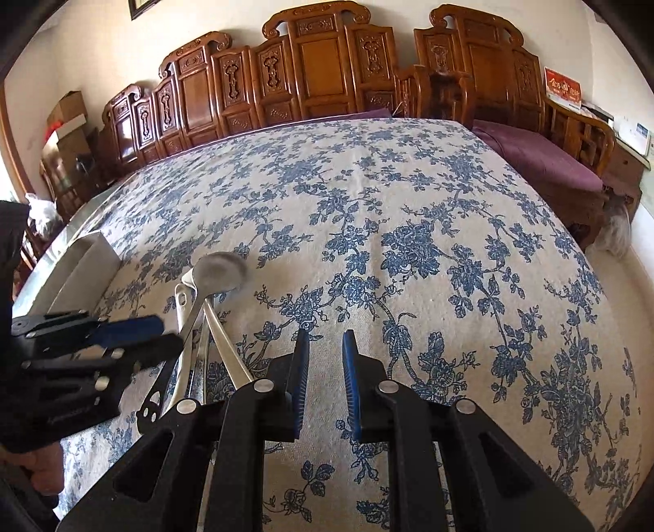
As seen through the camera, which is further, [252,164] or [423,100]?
[423,100]

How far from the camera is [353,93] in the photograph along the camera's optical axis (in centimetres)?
91.8

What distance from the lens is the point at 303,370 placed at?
9.2cm

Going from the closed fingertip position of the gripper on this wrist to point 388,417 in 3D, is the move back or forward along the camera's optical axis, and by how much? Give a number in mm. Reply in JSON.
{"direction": "back", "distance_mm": 62}

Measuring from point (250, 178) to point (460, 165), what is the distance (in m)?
0.297

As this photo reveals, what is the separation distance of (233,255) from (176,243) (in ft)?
0.356

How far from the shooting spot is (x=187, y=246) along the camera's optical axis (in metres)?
0.244

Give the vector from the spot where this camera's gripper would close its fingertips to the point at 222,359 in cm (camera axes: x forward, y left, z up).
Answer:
(1.3, 6.5, -1.6)

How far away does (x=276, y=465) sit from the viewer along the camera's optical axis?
0.101m

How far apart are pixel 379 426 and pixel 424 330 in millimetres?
90

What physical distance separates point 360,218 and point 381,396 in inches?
7.01

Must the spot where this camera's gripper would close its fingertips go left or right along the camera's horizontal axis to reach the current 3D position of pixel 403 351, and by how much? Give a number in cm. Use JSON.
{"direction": "right", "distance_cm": 4.4}

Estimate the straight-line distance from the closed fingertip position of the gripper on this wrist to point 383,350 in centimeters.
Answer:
3.4

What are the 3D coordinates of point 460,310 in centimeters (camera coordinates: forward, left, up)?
(14.6, -8.8, -2.2)

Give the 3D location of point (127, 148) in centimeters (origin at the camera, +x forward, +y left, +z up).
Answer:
(118.8, 139.9, 90.2)

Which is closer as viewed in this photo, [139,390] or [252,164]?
[139,390]

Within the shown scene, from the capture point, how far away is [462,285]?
160 millimetres

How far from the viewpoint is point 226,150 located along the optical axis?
0.482 metres

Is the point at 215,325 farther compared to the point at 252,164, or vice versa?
the point at 252,164

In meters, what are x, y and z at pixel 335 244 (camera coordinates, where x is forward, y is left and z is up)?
(0.207, -0.008, 0.026)

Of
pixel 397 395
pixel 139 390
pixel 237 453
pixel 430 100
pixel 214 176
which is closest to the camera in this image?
pixel 237 453

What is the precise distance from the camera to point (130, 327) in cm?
12.9

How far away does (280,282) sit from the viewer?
188mm

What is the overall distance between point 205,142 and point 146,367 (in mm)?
1417

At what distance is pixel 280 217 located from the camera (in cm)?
24.8

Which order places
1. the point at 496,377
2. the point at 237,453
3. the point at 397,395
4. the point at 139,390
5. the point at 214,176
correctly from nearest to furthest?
1. the point at 237,453
2. the point at 397,395
3. the point at 496,377
4. the point at 139,390
5. the point at 214,176

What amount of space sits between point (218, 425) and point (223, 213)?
261mm
